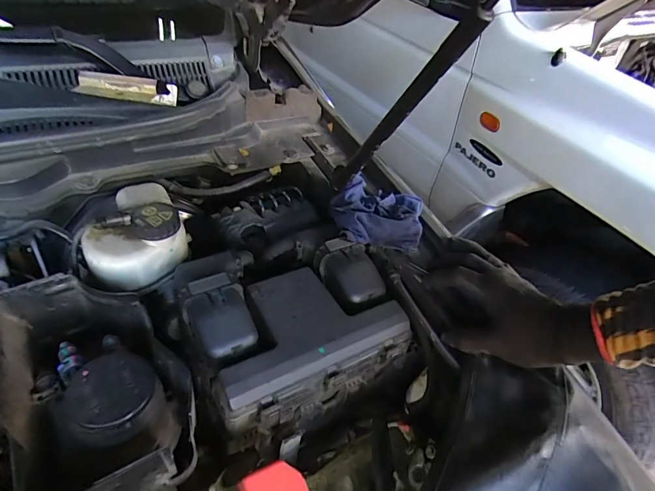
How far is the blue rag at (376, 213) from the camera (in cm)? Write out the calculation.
Edges: (332, 198), (421, 236)
True size ≈ 12.8 cm
Size in pixels = √((421 − 332)² + (236 − 198)²) = 97 px
Focal length ≈ 410 px
Depth = focal length × true size / size in pixels = 410 × 12.8 / 97 = 54.1 cm
